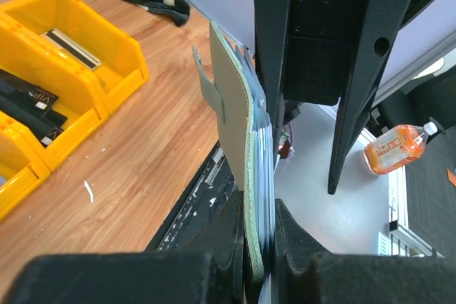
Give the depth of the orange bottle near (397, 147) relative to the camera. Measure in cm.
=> Depth: 80.8 cm.
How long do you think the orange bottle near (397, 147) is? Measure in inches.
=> I'd put the orange bottle near (397, 147) at 8.0 in.
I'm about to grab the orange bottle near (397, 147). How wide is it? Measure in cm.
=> Maybe 10.4 cm.
